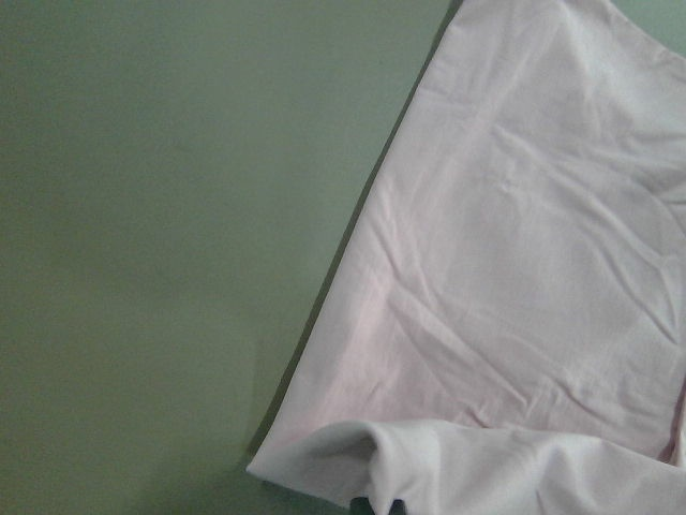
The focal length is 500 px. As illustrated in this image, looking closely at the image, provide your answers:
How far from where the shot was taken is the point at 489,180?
29.4cm

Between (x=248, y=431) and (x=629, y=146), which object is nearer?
(x=248, y=431)

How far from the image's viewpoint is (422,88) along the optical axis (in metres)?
0.29

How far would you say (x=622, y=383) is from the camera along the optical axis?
297 millimetres

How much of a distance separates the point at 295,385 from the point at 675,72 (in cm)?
30.9

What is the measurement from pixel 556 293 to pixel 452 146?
107mm

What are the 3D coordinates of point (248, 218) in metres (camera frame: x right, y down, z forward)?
(-0.052, -0.023, 0.272)

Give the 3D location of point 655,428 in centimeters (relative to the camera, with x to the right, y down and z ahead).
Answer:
(18.7, 10.1, 29.7)

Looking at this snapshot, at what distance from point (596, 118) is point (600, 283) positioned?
0.10 meters

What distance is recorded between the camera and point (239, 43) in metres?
0.28

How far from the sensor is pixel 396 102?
0.29 meters

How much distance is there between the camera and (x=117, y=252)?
26.1 centimetres

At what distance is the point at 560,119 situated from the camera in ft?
1.00

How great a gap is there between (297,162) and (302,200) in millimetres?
21

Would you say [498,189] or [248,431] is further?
[498,189]

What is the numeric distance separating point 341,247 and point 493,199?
3.75 inches

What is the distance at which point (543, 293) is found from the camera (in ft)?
0.96

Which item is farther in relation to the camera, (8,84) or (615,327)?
(615,327)

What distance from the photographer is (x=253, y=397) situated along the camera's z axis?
265mm

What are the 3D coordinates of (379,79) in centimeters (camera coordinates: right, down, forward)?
(2.1, -10.4, 28.8)

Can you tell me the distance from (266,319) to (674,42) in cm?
31.5
